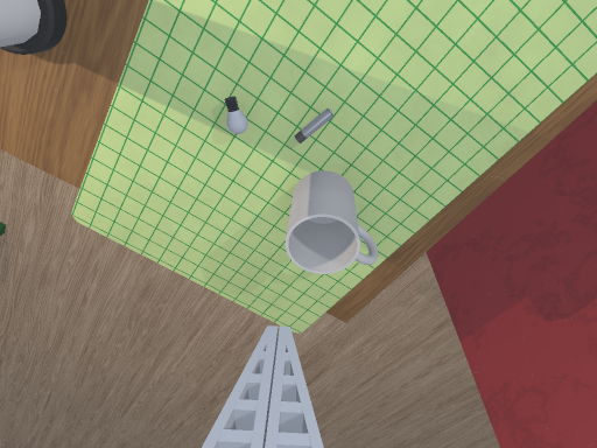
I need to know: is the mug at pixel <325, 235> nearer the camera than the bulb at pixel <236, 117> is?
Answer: No
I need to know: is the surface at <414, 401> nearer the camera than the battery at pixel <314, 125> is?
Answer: No
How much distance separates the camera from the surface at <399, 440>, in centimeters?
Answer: ~195.5 centimeters
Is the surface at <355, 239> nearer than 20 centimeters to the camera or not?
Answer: No
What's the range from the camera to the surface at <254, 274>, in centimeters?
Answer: ~48.2 centimeters
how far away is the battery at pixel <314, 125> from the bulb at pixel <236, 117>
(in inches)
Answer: ~3.1 inches
